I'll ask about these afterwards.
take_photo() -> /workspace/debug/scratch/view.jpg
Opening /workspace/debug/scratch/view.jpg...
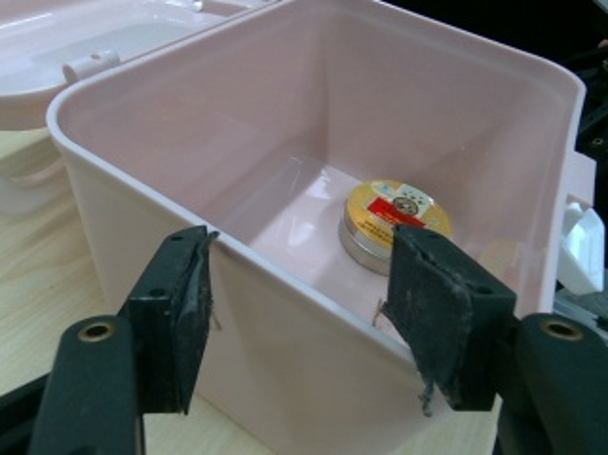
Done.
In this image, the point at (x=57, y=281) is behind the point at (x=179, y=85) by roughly 0.03 m.
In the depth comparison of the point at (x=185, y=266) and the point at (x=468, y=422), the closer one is the point at (x=185, y=266).
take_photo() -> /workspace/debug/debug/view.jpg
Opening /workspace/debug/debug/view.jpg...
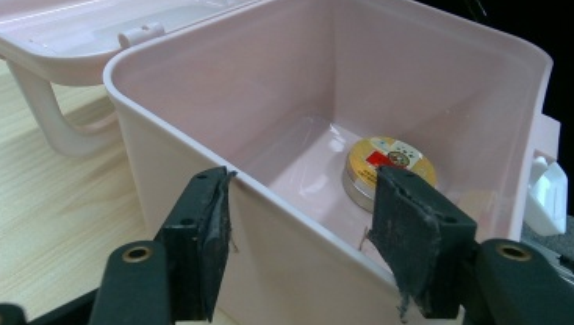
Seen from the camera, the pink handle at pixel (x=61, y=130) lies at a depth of 0.23 m.
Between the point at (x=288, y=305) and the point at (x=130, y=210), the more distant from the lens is the point at (x=130, y=210).
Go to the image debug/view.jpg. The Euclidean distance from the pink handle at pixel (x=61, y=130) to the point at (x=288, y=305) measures 0.20 m.
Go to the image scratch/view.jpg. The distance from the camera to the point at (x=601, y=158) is 0.28 m.
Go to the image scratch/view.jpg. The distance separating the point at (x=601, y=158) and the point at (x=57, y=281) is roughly 0.34 m.
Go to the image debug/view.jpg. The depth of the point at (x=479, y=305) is 0.07 m.
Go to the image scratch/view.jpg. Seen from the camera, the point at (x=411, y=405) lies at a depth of 0.09 m.
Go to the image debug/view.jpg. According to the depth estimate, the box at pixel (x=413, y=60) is 0.27 m from the camera.
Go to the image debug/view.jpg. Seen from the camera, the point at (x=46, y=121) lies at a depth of 0.21 m.
